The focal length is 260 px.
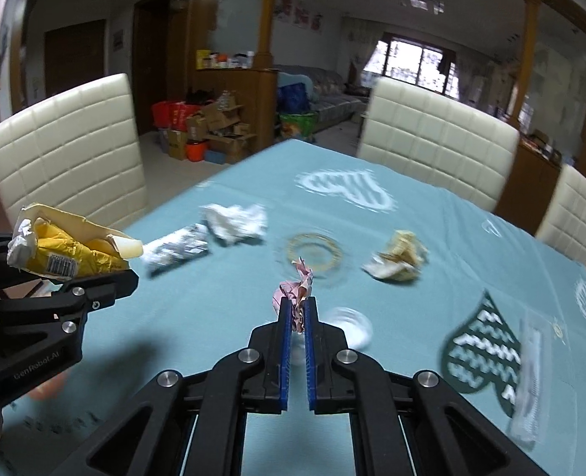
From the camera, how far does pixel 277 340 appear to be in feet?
0.297

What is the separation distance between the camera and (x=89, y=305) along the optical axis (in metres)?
0.101

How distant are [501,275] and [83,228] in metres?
0.475

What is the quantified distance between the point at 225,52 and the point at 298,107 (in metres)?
1.021

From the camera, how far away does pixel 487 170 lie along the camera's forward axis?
493 millimetres

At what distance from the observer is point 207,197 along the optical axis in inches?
14.46

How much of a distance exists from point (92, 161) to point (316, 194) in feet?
1.753

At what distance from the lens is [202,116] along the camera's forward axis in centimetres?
208.4

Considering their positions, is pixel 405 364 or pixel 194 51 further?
pixel 194 51

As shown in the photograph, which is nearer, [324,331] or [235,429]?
[235,429]

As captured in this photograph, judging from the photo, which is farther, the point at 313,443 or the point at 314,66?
the point at 314,66

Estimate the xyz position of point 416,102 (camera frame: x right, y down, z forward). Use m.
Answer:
(0.301, -0.336, 0.523)

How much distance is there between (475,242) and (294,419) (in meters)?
0.378

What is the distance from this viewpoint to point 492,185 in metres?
0.498

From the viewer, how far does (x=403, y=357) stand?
0.197 metres

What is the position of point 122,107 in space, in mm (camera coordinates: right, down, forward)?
(-417, -320, 470)

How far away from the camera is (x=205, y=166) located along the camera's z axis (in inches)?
87.30
